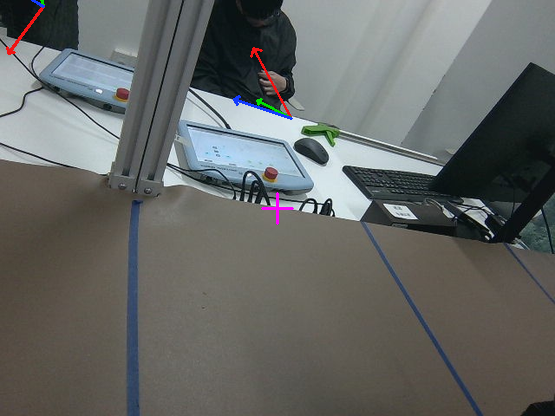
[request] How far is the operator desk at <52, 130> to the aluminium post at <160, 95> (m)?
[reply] 0.423
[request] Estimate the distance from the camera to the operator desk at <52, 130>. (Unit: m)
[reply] 0.773
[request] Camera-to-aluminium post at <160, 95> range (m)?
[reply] 0.472
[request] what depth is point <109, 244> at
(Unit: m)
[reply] 0.461
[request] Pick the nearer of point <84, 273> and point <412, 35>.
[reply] point <84, 273>
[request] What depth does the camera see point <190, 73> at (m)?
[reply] 0.467
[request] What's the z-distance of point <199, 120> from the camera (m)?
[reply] 1.060
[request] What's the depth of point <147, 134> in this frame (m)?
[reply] 0.498
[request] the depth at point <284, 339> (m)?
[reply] 0.453
